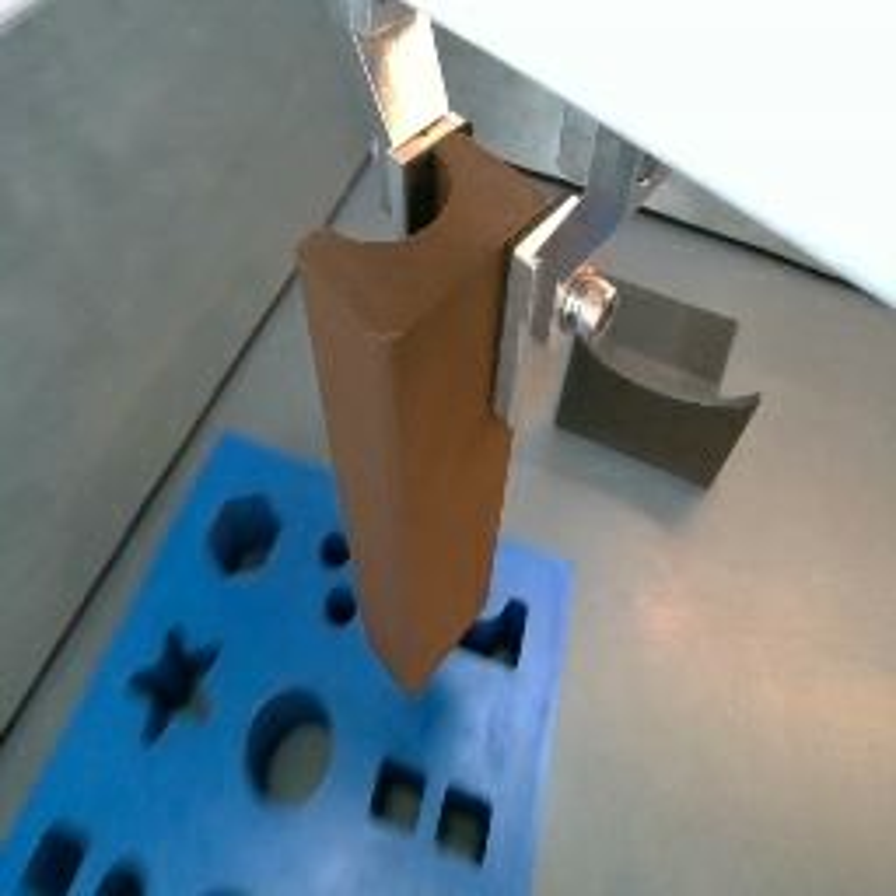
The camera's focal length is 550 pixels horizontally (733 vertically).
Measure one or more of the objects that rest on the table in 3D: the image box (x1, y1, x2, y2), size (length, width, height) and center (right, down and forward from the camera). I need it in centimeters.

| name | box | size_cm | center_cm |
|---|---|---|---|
| dark gray curved block | [556, 284, 760, 486] | [11.7, 10.5, 6.1] | [15.5, -4.8, 41.6] |

